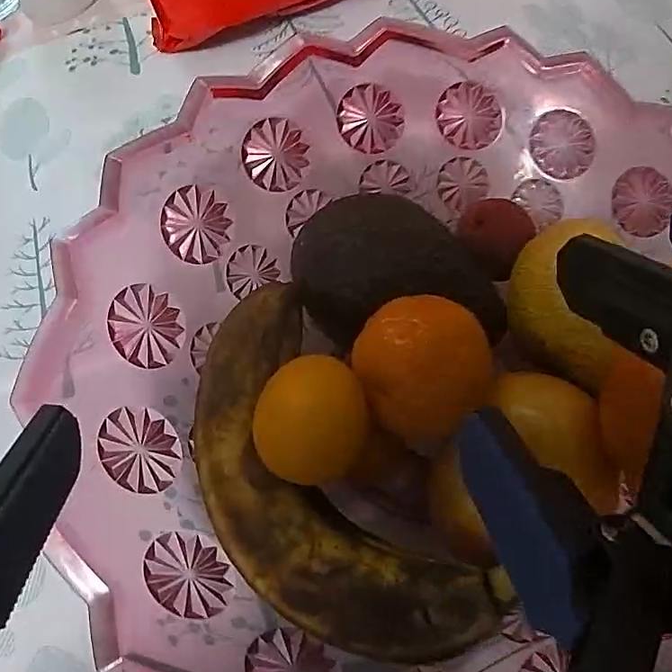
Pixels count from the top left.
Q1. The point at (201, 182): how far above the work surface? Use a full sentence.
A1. The point at (201, 182) is 4.9 centimetres above the work surface.

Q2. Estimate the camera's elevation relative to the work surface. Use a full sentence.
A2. The camera is 21.1 centimetres above the work surface.

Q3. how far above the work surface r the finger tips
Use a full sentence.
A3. The fingertips are 8.0 centimetres off the work surface.

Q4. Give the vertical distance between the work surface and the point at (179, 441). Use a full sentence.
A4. Measured up from the work surface, the point at (179, 441) is at 3.4 centimetres.

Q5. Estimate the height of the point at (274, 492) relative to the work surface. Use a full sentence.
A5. The point at (274, 492) is 5.4 centimetres above the work surface.

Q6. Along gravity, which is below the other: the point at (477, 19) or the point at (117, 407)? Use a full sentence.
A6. Of the point at (477, 19) and the point at (117, 407), the point at (477, 19) is lower.

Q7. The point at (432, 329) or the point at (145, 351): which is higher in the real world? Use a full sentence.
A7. The one that's higher is the point at (432, 329).

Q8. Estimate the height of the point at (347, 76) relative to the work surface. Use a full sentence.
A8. Measured up from the work surface, the point at (347, 76) is at 5.7 centimetres.

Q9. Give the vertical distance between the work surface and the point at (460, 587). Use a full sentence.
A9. The point at (460, 587) is 6.1 centimetres above the work surface.

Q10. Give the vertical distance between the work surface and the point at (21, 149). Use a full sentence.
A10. Relative to the work surface, the height of the point at (21, 149) is 0.0 centimetres.

